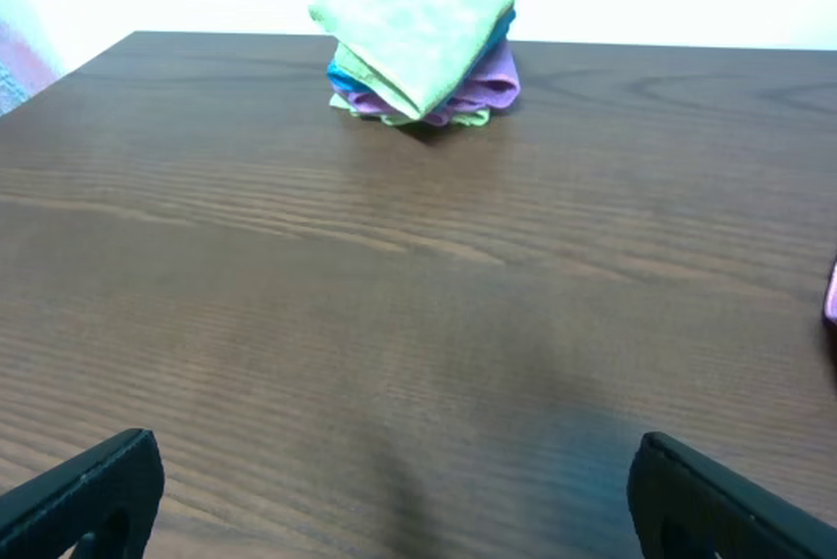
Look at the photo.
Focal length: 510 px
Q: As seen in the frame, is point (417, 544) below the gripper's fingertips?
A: yes
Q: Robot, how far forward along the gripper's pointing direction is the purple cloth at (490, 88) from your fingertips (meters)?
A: around 0.375 m
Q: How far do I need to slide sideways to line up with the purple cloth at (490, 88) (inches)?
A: right 3.2 in
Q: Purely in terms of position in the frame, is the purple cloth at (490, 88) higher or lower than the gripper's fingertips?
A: higher
